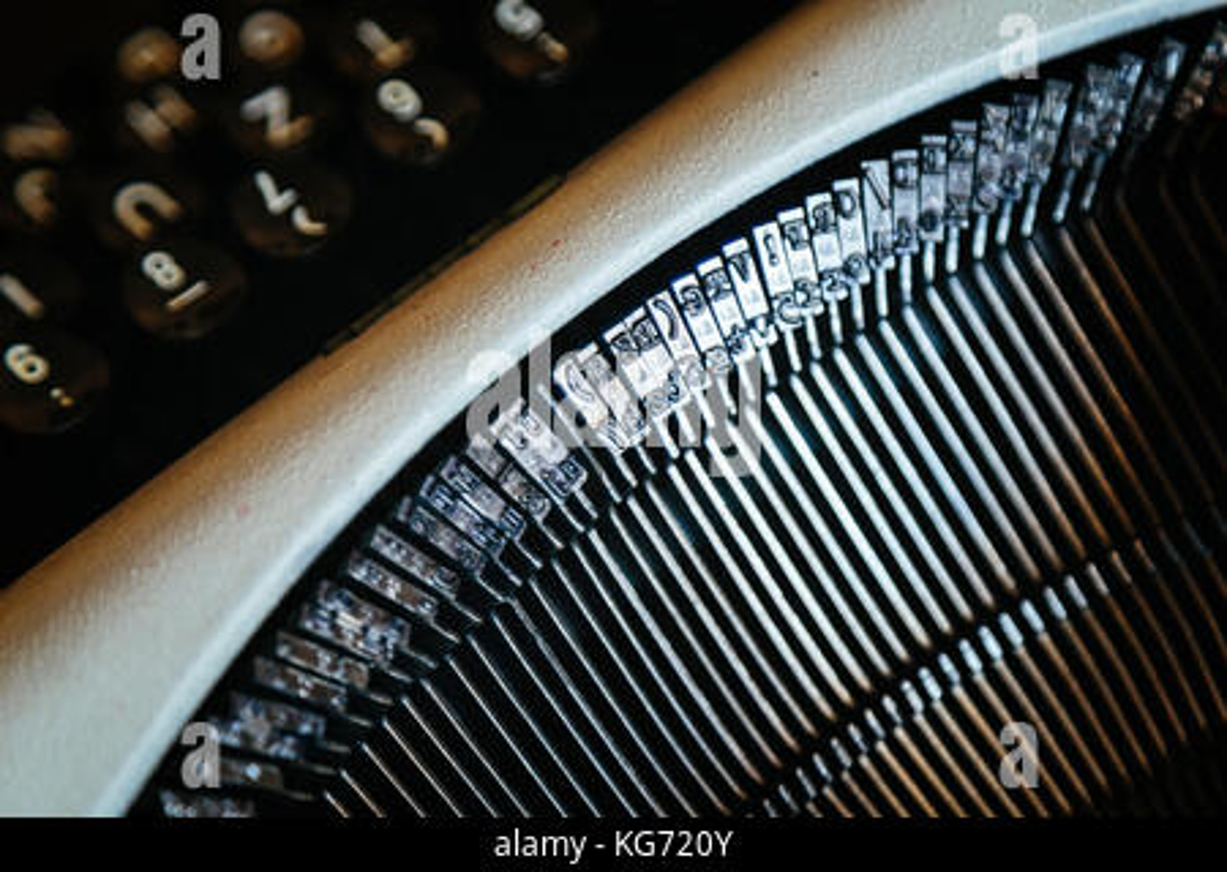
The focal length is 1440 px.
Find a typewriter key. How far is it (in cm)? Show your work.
Pixel: (181, 287)
Endpoints: (124, 292), (246, 284)
Size in pixels = √((246 - 124)² + (292 - 284)²) = 122 px
True size ≈ 1.4 cm
Depth = focal length · true size / size in pixels = 1440 · 1.4 / 122 = 16.5 cm
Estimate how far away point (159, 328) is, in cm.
16.0
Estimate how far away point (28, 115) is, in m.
0.147
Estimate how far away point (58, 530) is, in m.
0.165
